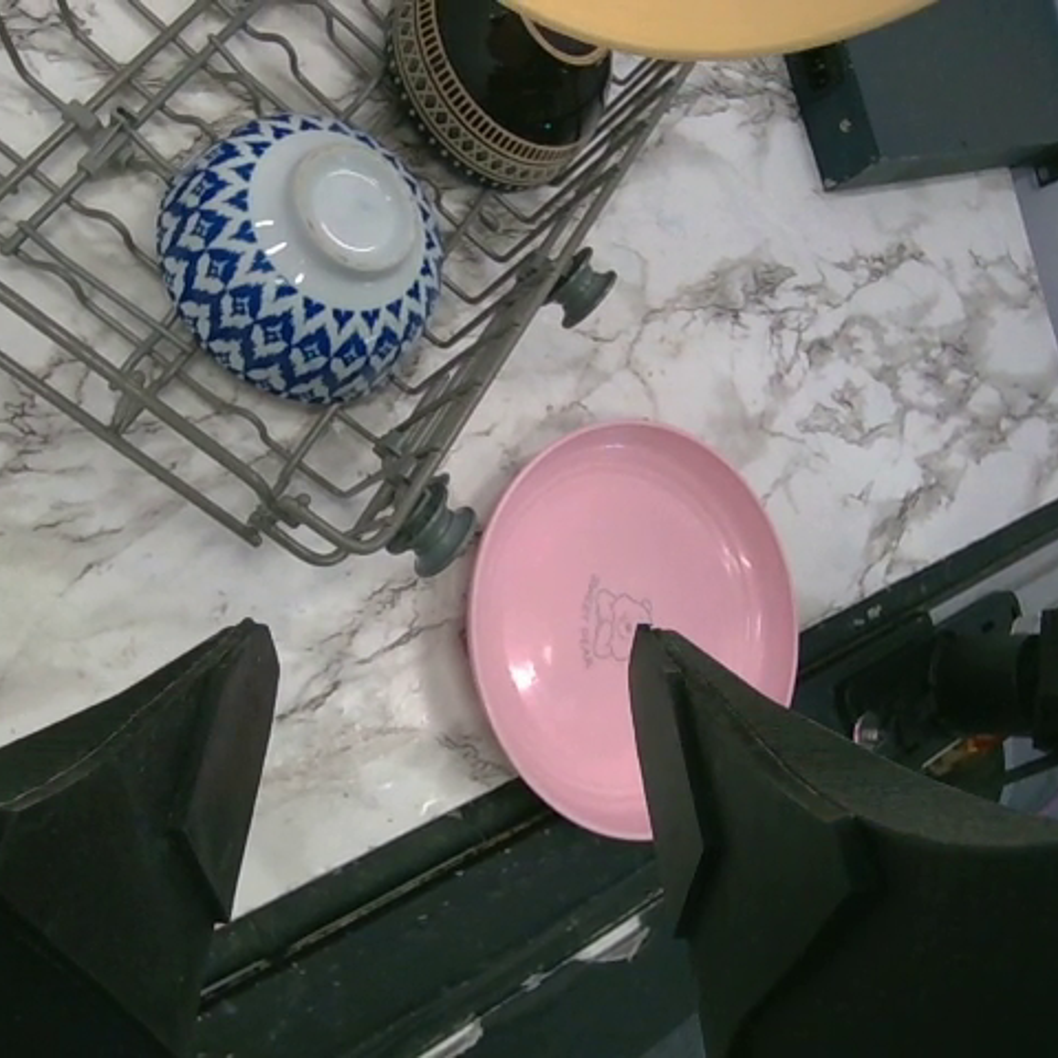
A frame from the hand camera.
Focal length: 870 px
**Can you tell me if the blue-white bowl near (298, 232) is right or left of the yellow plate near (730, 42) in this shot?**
left

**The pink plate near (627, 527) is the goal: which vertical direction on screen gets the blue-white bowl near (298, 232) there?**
down

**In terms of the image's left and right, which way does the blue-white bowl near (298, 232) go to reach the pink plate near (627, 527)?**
right

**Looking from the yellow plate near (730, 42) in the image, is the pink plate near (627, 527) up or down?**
down

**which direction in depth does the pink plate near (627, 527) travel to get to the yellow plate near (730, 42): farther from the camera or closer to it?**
closer

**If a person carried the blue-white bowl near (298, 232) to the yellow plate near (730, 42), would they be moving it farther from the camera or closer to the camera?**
closer

